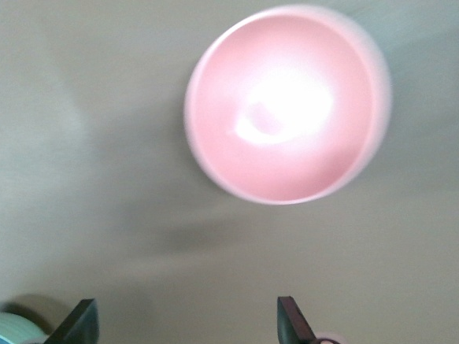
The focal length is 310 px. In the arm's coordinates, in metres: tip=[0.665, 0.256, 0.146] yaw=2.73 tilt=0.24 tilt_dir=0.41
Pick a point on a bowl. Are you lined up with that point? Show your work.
Bowl: pixel (288, 98)
Where the gripper would land: (221, 206)
Offset right in the image ≈ 0.060 m
Offset up in the image ≈ 0.103 m
Image right, in the arm's axes = (cos(yaw), sin(yaw)) = (cos(2.73), sin(2.73)) = (-0.916, 0.400)
Image up, in the arm's axes = (-sin(yaw), cos(yaw)) = (-0.400, -0.916)
Move = offset right * image right + offset up * image up = 0.060 * (-0.916, 0.400) + 0.103 * (-0.400, -0.916) = (-0.096, -0.070) m
New position = tip + move = (0.665, 0.256) + (-0.096, -0.070) = (0.569, 0.186) m
Distance to move = sqrt((-0.096)^2 + (-0.070)^2) = 0.119 m
Lined up (within 0.02 m)? 0.119 >= 0.02, so no
